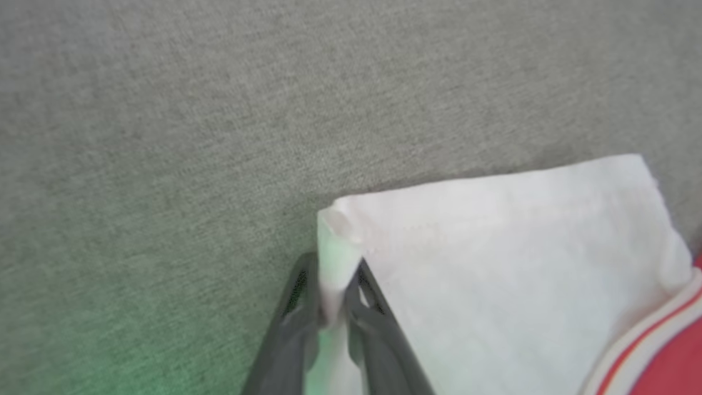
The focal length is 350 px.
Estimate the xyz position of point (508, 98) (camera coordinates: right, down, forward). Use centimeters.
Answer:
(7.1, -4.5, 16.3)

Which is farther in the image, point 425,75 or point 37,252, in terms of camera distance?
point 425,75

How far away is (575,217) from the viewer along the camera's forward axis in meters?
0.141

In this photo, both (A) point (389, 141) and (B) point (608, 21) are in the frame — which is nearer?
(A) point (389, 141)

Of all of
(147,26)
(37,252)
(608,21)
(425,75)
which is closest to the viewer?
(37,252)

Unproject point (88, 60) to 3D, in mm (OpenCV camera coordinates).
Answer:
(-90, -47, 115)

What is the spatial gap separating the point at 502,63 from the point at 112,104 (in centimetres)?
16.2

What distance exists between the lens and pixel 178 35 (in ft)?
0.413

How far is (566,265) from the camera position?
0.456ft

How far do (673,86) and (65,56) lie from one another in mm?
291

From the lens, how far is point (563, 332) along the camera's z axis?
133mm

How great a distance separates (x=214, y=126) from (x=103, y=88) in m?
0.038

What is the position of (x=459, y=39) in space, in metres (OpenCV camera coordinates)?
(0.049, -0.071, 0.163)

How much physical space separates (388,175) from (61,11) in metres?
0.129

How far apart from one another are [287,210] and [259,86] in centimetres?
4.8

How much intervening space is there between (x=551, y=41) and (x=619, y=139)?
5.9cm

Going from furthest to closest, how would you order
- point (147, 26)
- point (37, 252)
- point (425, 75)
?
point (425, 75) > point (147, 26) > point (37, 252)

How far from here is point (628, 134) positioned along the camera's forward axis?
18.1cm

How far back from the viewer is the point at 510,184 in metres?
0.138

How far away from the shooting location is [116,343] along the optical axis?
0.100 meters

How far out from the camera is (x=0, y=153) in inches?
4.01

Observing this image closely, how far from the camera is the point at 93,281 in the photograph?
102 mm
